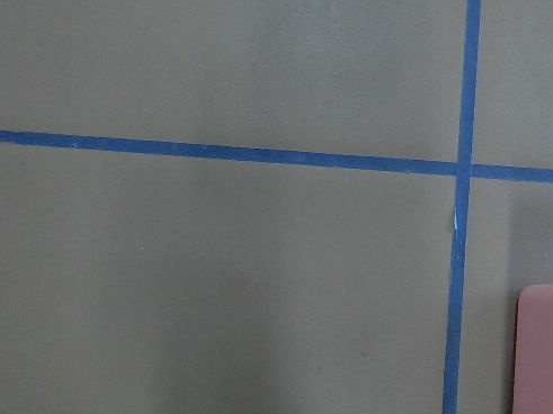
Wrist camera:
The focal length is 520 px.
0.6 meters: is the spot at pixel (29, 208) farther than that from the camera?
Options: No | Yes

No

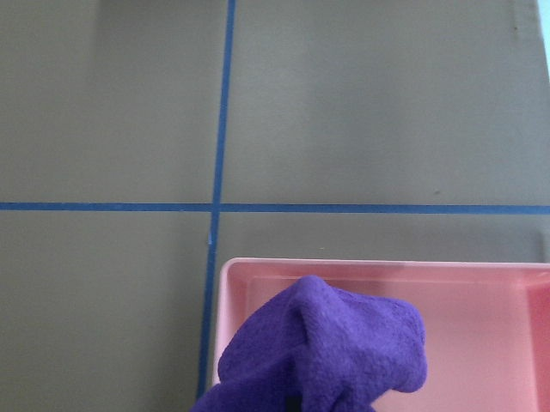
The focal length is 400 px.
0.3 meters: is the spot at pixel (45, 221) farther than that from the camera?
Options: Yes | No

Yes

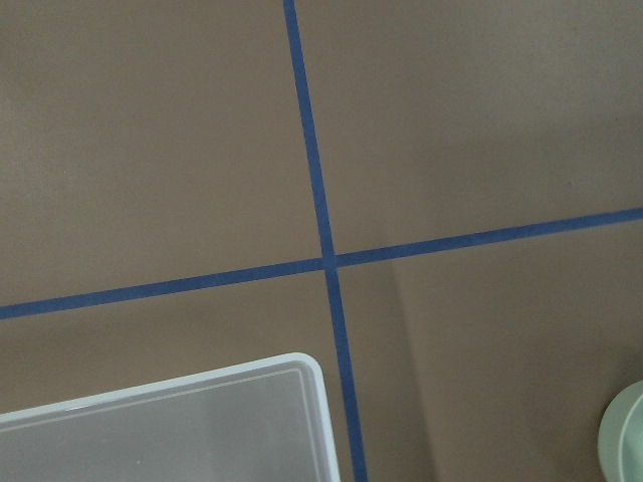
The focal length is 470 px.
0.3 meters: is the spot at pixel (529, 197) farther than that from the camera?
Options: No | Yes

Yes

